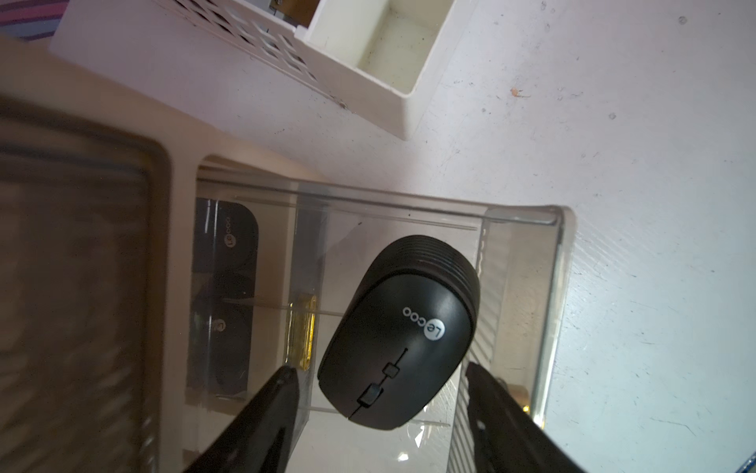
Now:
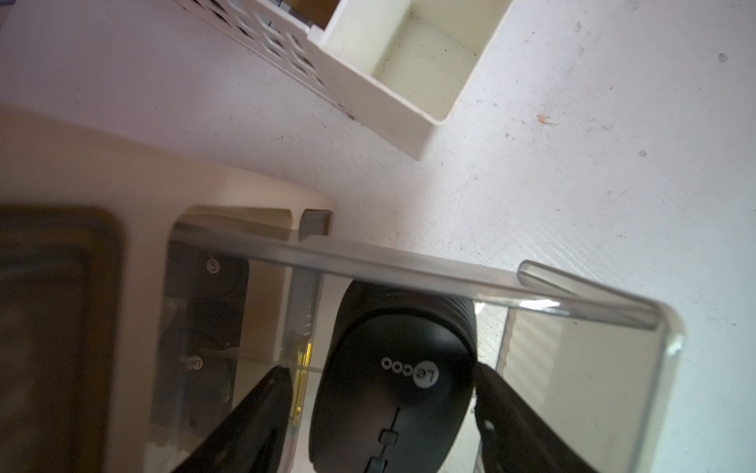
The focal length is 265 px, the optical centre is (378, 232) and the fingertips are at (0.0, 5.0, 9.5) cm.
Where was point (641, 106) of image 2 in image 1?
[607, 72]
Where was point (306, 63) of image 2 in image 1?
[299, 61]
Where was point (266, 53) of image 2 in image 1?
[265, 56]
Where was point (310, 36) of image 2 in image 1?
[297, 34]
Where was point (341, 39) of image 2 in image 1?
[323, 35]
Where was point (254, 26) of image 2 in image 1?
[253, 33]
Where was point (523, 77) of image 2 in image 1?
[495, 56]
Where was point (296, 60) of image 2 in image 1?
[290, 59]
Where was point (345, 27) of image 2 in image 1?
[326, 24]
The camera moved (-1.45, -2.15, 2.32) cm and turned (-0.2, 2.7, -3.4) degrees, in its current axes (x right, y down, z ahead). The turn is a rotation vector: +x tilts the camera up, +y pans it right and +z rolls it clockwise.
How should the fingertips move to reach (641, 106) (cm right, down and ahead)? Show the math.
In image 1: (607, 72)
Lens distortion: small
With the camera's turn undone = (607, 72) rotated by (0.2, -2.7, 3.4) degrees = (595, 90)
Disparity in x = 595 − 641 = -46 px
Pixels from centre = 595 − 378 = 217 px
Depth = (focal length × move right − pixels from centre × move ahead) / disparity = (265 × (-1.45) − 217 × 2.32) / (-46) = (-384.25 − 503.44) / (-46) = -887.69 / (-46) = 19.3 cm
Right of the camera ≈ 19.2 cm
Down from the camera ≈ -8.6 cm
Offset = (right, down, depth) − fingertips = (19.2, -8.6, 19.3) − (0.0, 5.0, 9.5) = (19.2, -13.6, 9.8) cm
Would the fingertips close on that exact spot? no
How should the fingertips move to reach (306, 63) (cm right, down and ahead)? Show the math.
In image 1: (299, 61)
Lens distortion: small, but non-square pixels can throw off triangulation
Depth by eye ≈ 16.0 cm
Right of the camera ≈ -4.4 cm
Down from the camera ≈ -9.6 cm
Offset = (right, down, depth) − fingertips = (-4.4, -9.6, 16.0) − (0.0, 5.0, 9.5) = (-4.4, -14.6, 6.5) cm
Would the fingertips close on that exact spot? no
